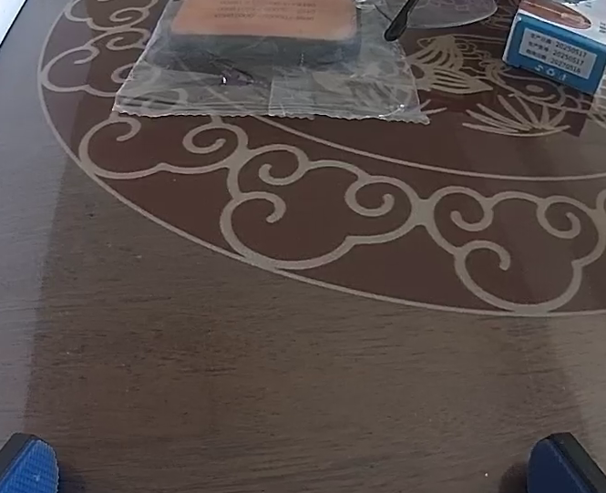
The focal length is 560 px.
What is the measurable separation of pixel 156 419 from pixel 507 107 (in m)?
0.155

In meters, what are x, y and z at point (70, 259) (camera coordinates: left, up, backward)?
(0.063, -0.003, -0.143)

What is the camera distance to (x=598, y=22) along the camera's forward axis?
0.635 feet

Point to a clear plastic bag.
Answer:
(272, 14)

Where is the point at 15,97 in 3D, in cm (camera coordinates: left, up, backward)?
(11.0, 5.9, -19.2)

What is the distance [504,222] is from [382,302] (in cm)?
4.7

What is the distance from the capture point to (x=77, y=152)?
171 mm

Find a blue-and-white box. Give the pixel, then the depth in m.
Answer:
[563, 27], 0.187 m

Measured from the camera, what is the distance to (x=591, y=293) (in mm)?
139

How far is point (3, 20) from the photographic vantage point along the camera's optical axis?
220 millimetres

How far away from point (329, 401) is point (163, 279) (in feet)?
0.172

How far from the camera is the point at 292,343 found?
5.09 inches

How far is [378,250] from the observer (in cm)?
14.7

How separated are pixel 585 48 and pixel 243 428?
0.586ft

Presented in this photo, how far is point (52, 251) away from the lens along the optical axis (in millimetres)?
145

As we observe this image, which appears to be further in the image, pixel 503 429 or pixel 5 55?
pixel 5 55

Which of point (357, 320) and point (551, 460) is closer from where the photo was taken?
point (551, 460)

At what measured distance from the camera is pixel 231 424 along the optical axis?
116 mm
